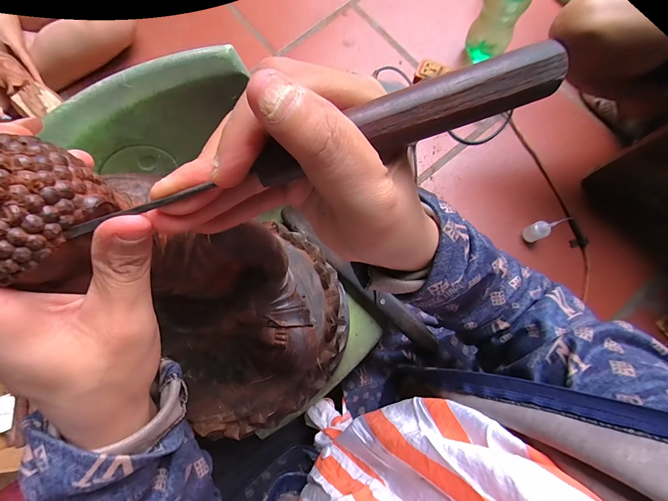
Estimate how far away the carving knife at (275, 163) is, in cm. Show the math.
Opposite edges: (66, 239), (566, 60)
Physical span across the line of sight ≈ 19.6 cm
Span in the image = √((566 − 66)² + (239 − 60)²) = 531 px
Focal length ≈ 310 px
Depth = focal length × physical span ÷ span in the image = 310 × 19.6 ÷ 531 = 11.4 cm
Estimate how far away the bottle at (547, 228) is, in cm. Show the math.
Opposite edges: (524, 240), (571, 217)
Physical span across the line of sight ≈ 11.1 cm
Span in the image = √((571 − 524)² + (240 − 217)²) = 52 px
Depth = focal length × physical span ÷ span in the image = 310 × 11.1 ÷ 52 = 66.2 cm
